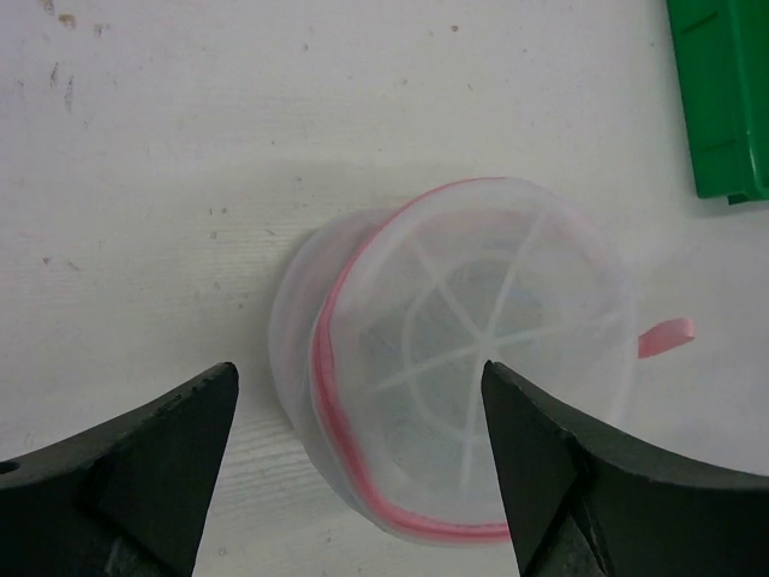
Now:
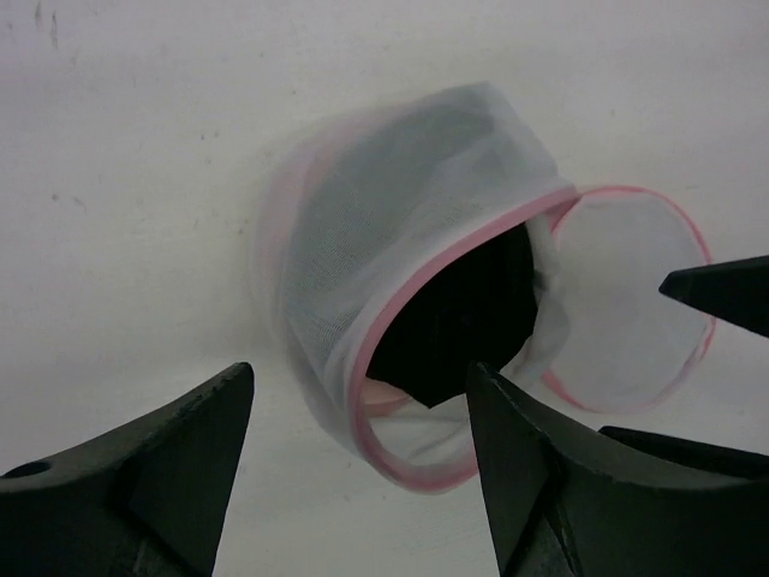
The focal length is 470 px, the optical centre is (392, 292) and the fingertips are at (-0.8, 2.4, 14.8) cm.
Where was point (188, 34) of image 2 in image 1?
[204, 114]
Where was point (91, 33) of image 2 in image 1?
[108, 101]
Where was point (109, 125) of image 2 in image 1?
[117, 189]
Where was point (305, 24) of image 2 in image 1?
[315, 121]
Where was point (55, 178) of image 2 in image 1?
[52, 239]
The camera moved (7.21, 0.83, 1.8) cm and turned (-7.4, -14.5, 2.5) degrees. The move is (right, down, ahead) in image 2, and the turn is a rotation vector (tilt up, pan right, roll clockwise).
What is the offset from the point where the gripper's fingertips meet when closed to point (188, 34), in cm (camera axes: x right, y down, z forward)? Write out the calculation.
In image 1: (204, 114)
Lens distortion: small
With the camera's turn undone = (204, 114) rotated by (7.4, 14.5, -2.5) degrees = (317, 62)
Disparity in x = 317 - 188 = 129 px
Pixels from centre = 317 - 392 = -75 px
Depth = (focal length · move right - pixels from centre · move ahead) / disparity = (470 · 7.21 - (-75) · 1.8) / 129 = (3388.7 - (-135)) / 129 = 3523.7 / 129 = 27.3 cm
Right of the camera ≈ -12.0 cm
Down from the camera ≈ -15.2 cm
Offset = (right, down, depth) - fingertips = (-12.0, -15.2, 27.3) - (-0.8, 2.4, 14.8) = (-11.2, -17.6, 12.5) cm
Between the fingers? no
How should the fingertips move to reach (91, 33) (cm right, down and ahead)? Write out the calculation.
In image 1: (108, 101)
Lens distortion: small
With the camera's turn undone = (108, 101) rotated by (7.4, 14.5, -2.5) degrees = (232, 62)
Disparity in x = 232 - 91 = 141 px
Pixels from centre = 232 - 392 = -160 px
Depth = (focal length · move right - pixels from centre · move ahead) / disparity = (470 · 7.21 - (-160) · 1.8) / 141 = (3388.7 - (-288)) / 141 = 3676.7 / 141 = 26.1 cm
Right of the camera ≈ -16.9 cm
Down from the camera ≈ -14.6 cm
Offset = (right, down, depth) - fingertips = (-16.9, -14.6, 26.1) - (-0.8, 2.4, 14.8) = (-16.1, -17.0, 11.3) cm
Between the fingers? no
